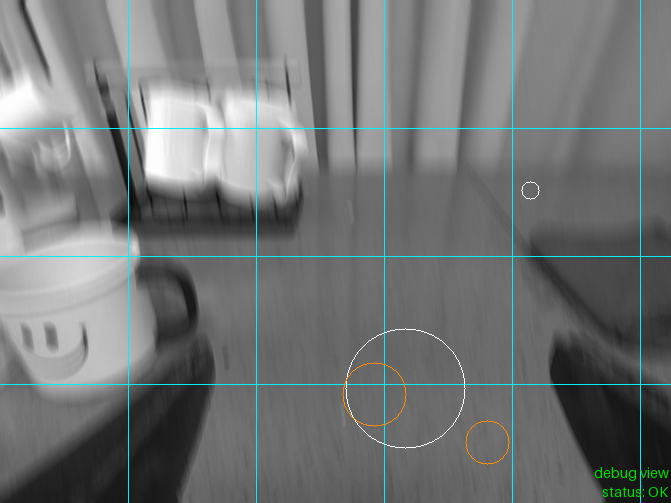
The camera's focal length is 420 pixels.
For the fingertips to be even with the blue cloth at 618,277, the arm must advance twenty-four centimetres.
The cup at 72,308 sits twenty-two centimetres from the gripper's fingertips.
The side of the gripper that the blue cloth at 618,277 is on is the right.
